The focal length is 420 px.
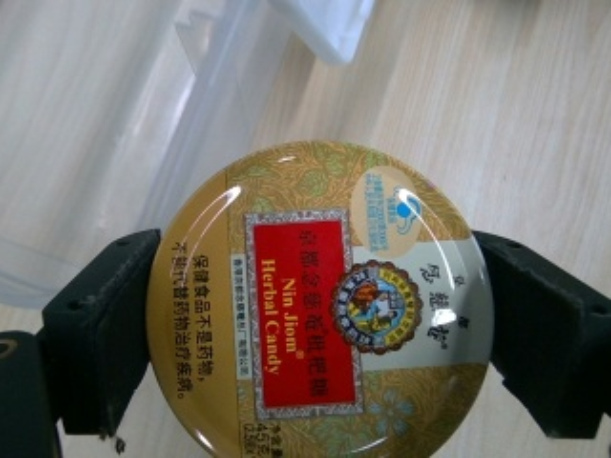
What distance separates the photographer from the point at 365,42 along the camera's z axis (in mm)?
240

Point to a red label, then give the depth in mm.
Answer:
(319, 306), 79 mm

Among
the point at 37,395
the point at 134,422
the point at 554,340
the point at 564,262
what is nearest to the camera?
the point at 37,395

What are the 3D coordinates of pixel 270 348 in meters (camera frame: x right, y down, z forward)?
(-0.007, 0.023, 0.078)

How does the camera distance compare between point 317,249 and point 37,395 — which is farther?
point 317,249

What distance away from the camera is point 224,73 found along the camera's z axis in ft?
0.764

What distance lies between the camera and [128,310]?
7.5 cm

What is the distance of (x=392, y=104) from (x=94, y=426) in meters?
0.213

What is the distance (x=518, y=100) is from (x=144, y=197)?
21.2cm

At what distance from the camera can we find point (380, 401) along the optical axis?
7.9cm

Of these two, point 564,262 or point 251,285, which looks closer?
point 251,285

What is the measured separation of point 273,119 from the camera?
22.9 cm

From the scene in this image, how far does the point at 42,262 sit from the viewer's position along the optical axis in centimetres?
20.9

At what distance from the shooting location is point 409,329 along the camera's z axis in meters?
0.080

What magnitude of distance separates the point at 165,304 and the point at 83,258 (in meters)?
0.159

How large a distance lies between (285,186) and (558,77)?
0.746 ft

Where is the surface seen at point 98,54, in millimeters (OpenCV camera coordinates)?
(-121, -102, 232)

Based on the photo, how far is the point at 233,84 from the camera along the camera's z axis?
23.2cm
